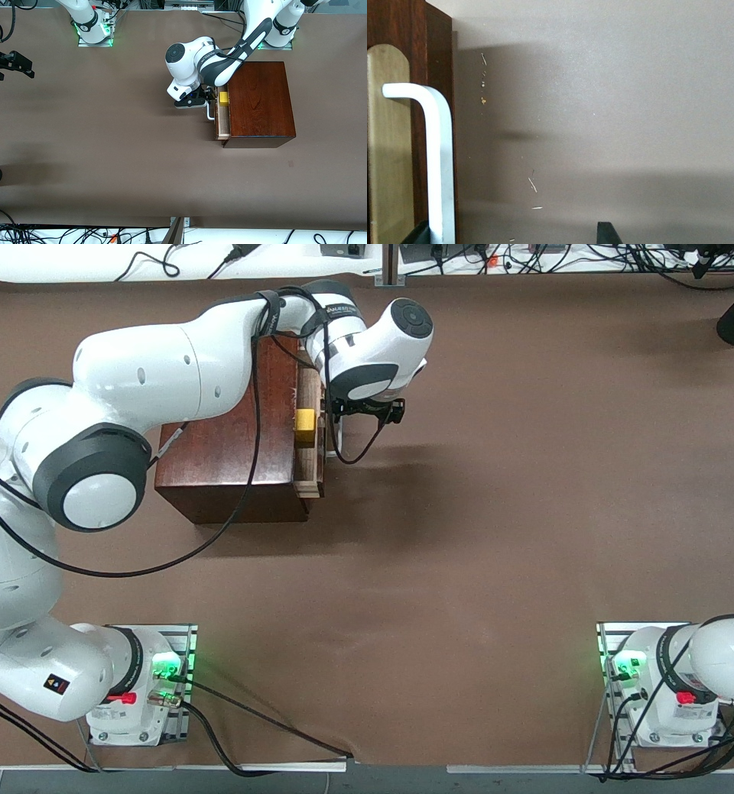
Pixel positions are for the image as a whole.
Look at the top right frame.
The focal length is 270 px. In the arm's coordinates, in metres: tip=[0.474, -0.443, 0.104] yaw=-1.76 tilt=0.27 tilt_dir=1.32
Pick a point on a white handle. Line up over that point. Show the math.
White handle: pixel (439, 185)
Where the gripper would land: (555, 179)
Gap right in the image: about -0.026 m
Gap up in the image: about 0.036 m (measured in the arm's xy plane; from this camera angle, the point appears below the landing spot)
Image right, in the arm's axes = (cos(yaw), sin(yaw)) = (cos(-1.76), sin(-1.76)) = (-0.188, -0.982)
Image up, in the arm's axes = (-sin(yaw), cos(yaw)) = (0.982, -0.188)
Move = gap right * image right + gap up * image up = -0.026 * (-0.188, -0.982) + 0.036 * (0.982, -0.188) = (0.040, 0.019) m
Target = tip + move = (0.474, -0.443) + (0.040, 0.019) = (0.514, -0.424) m
Length of the move = sqrt(0.040^2 + 0.019^2) = 0.044 m
Lined up already (within 0.02 m)? 0.044 >= 0.02, so no
